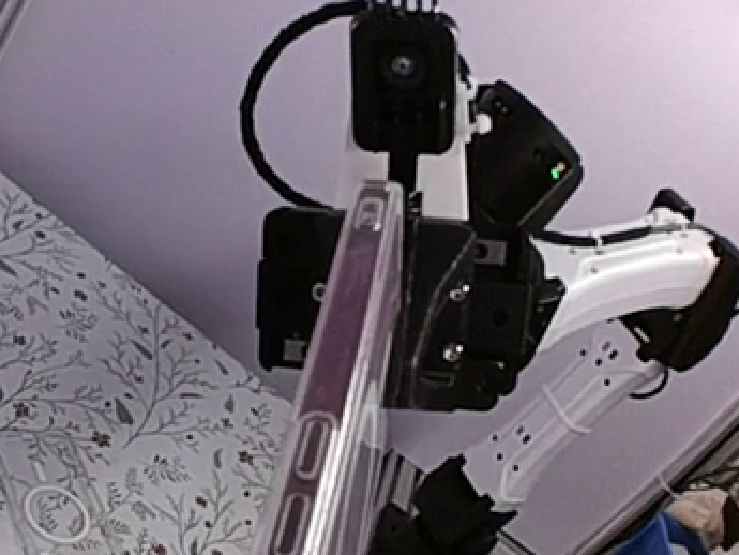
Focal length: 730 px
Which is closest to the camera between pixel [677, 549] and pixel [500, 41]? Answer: pixel [500, 41]
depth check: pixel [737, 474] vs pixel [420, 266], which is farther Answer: pixel [737, 474]
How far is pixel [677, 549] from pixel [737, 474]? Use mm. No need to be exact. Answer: 209
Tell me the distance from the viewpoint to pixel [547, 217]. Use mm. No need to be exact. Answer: 365
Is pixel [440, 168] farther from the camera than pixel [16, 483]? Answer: no
